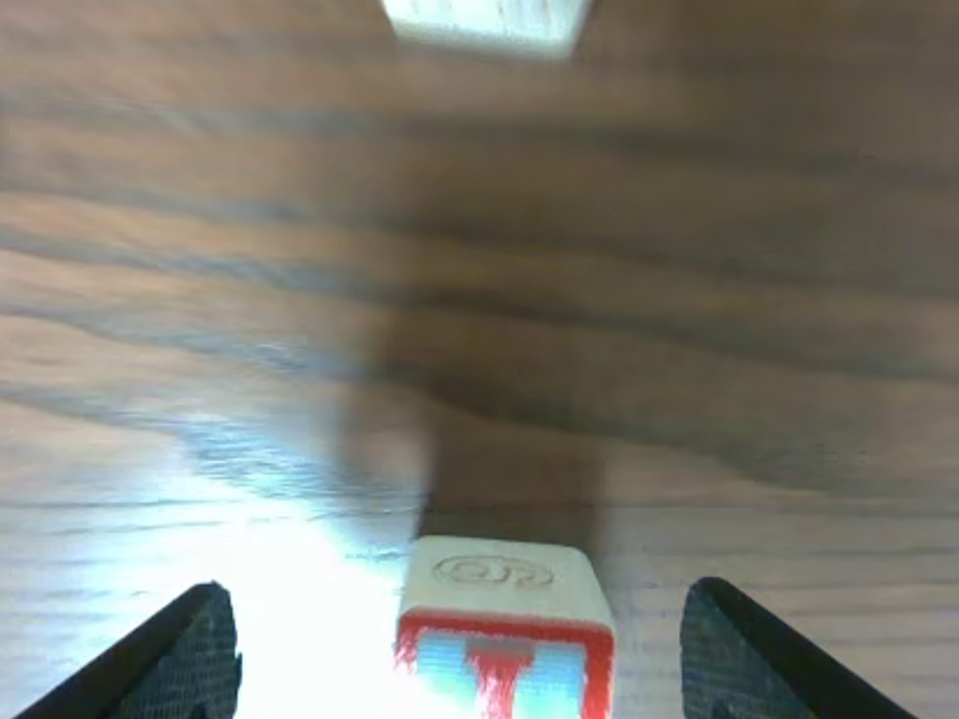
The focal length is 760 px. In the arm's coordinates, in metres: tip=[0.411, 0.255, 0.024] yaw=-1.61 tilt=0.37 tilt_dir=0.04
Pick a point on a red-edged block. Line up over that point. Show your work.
Red-edged block: at (506, 655)
Going straight down, the gripper lands at: (449, 625)
Error right in the picture: about 0.008 m
Error up in the picture: about -0.004 m
Picture right, in the arm's axes = (cos(yaw), sin(yaw)) = (cos(-1.61), sin(-1.61)) = (-0.039, -0.999)
Picture up, in the arm's axes = (-sin(yaw), cos(yaw)) = (0.999, -0.039)
Move = error right * picture right + error up * picture up = 0.008 * (-0.039, -0.999) + (-0.004) * (0.999, -0.039) = (-0.004, -0.008) m
Target = tip + move = (0.411, 0.255) + (-0.004, -0.008) = (0.407, 0.247) m
Distance to move = sqrt((-0.004)^2 + (-0.008)^2) = 0.009 m
Lined up already (within 0.02 m)? 0.009 < 0.02, so yes
